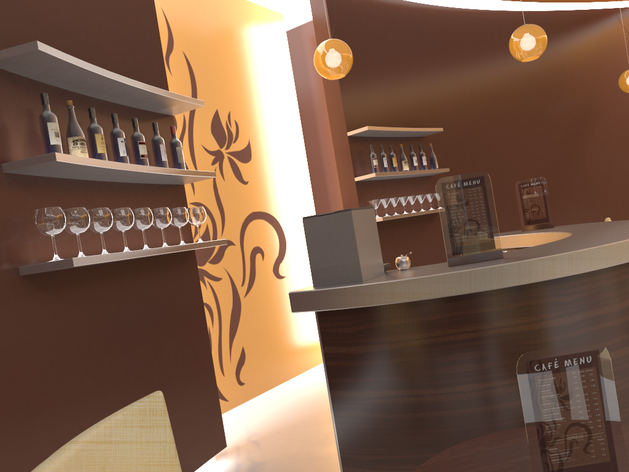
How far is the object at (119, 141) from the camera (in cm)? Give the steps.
Edges: (114, 113), (121, 162)
Physical span ≈ 25.7 cm
Span in the image = √((121 − 114)² + (162 − 113)²) = 49 px
Focal length ≈ 540 px
Distance from the camera = focal length × physical span ÷ span in the image = 540 × 25.7 ÷ 49 = 283.2 cm
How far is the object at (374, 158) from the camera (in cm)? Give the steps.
Edges: (371, 144), (376, 173)
Physical span ≈ 28.4 cm
Span in the image = √((376 − 371)² + (173 − 144)²) = 29 px
Distance from the camera = focal length × physical span ÷ span in the image = 540 × 28.4 ÷ 29 = 528.8 cm
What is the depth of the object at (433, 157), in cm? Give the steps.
Edges: (431, 143), (433, 169)
Physical span ≈ 29.1 cm
Span in the image = √((433 − 431)² + (169 − 143)²) = 26 px
Distance from the camera = focal length × physical span ÷ span in the image = 540 × 29.1 ÷ 26 = 604.4 cm
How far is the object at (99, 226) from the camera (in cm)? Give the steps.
Edges: (100, 207), (103, 254)
Physical span ≈ 22.0 cm
Span in the image = √((103 − 100)² + (254 − 207)²) = 47 px
Distance from the camera = focal length × physical span ÷ span in the image = 540 × 22.0 ÷ 47 = 252.8 cm
